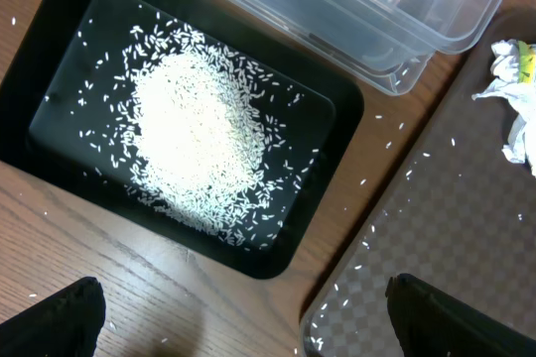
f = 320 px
- Where, right or left, would the black tray near 33,140 be in a top-bottom flipped copy of the picture?
- left
- Scanning sideways across the image, starting from which edge, left or right, would the black tray near 33,140 turn up sooner?
- left
